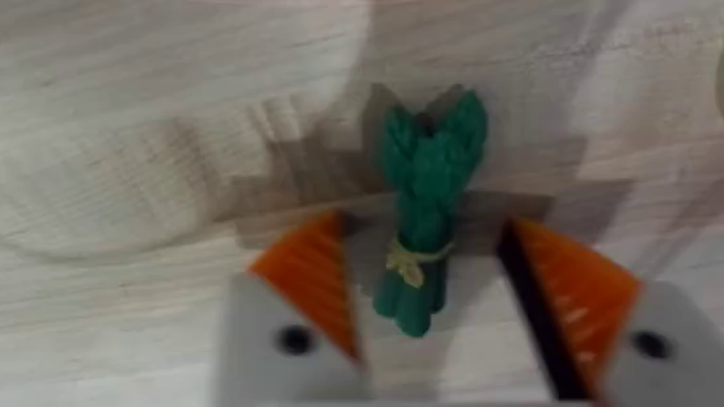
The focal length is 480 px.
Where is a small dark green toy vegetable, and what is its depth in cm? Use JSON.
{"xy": [424, 224], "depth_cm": 16.6}
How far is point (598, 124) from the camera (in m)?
0.165
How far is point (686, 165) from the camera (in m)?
0.174
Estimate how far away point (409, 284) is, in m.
0.182
